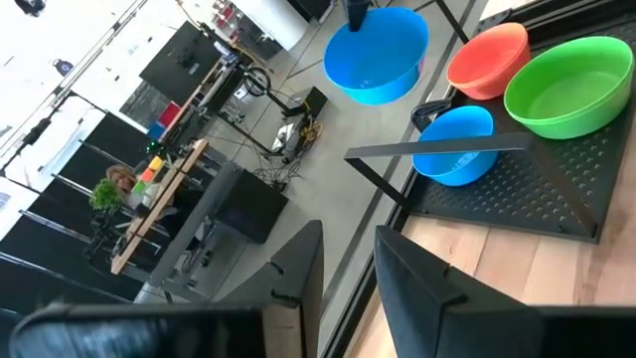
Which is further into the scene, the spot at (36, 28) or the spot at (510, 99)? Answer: the spot at (36, 28)
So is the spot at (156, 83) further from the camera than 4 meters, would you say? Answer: no
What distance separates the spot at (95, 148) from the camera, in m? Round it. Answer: around 3.4 meters
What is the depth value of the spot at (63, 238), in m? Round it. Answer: around 3.5 meters
